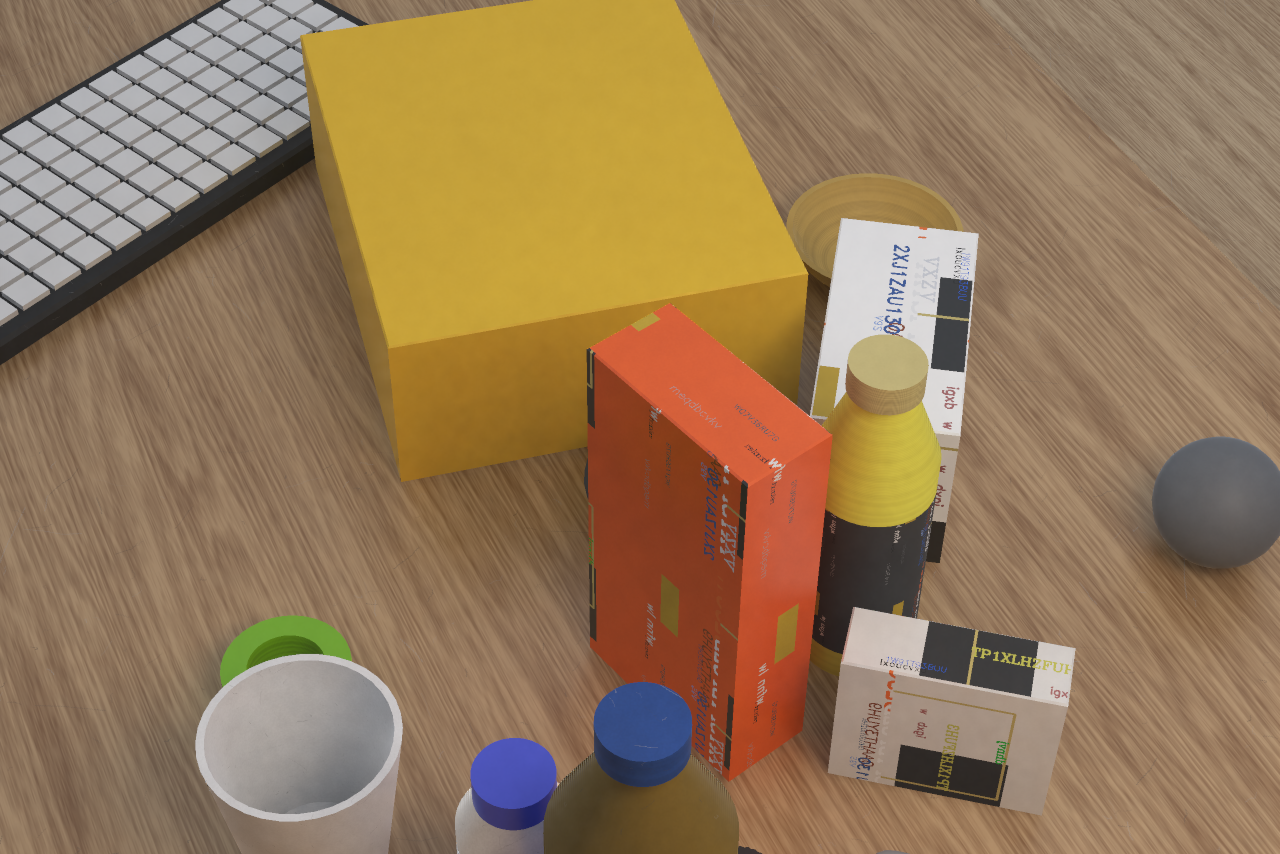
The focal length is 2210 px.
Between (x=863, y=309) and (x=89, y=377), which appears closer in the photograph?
(x=863, y=309)

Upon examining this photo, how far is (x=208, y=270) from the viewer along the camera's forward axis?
108.9cm

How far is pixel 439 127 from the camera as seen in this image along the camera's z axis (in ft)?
3.394

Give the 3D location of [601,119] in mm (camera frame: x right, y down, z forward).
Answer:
(-18, -145, 1040)

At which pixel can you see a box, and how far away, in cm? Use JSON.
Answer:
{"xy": [950, 710], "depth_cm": 83.6}

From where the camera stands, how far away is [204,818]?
2.837 feet

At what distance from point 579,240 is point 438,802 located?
0.260 m

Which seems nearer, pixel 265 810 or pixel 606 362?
pixel 606 362

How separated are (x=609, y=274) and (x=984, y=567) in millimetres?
207

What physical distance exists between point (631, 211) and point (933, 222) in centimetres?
18.1

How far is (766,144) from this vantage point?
45.77 inches

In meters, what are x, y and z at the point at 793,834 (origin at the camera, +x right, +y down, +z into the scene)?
(0.060, 0.159, 0.862)

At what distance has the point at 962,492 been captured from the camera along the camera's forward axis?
38.97 inches

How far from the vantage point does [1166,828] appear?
86.6 centimetres

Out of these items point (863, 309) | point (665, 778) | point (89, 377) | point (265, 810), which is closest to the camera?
point (665, 778)

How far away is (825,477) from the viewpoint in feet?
2.581

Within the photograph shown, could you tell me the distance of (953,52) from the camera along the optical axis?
4.005 feet

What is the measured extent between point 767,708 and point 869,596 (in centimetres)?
6.1
